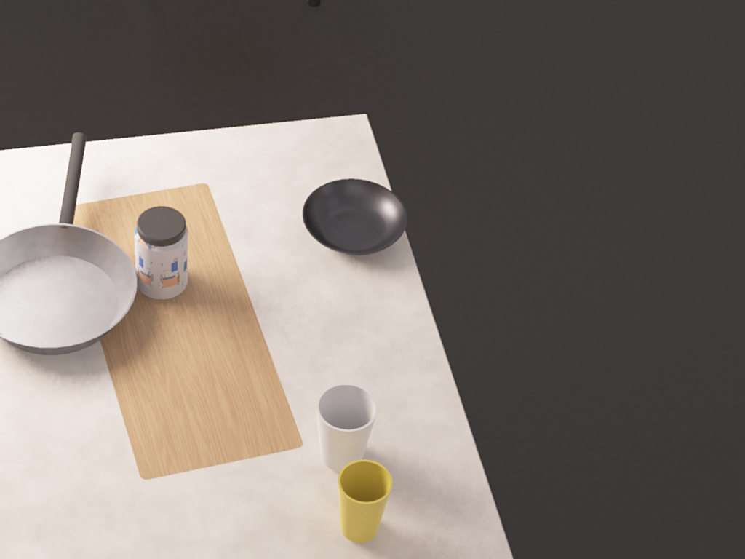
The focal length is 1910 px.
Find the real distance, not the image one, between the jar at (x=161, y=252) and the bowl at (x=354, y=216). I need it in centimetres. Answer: 36 centimeters.
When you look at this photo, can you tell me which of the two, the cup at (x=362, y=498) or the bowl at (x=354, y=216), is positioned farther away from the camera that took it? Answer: The bowl.
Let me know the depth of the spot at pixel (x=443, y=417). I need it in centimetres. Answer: 268 centimeters.
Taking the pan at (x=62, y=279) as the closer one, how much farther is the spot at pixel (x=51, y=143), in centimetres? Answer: 119 centimeters.
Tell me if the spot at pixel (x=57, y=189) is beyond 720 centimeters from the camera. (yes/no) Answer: No.
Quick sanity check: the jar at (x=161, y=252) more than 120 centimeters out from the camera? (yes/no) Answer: Yes.
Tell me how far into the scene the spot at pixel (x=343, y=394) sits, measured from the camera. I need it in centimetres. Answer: 258 centimeters.
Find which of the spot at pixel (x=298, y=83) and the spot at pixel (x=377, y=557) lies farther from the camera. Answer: The spot at pixel (x=298, y=83).
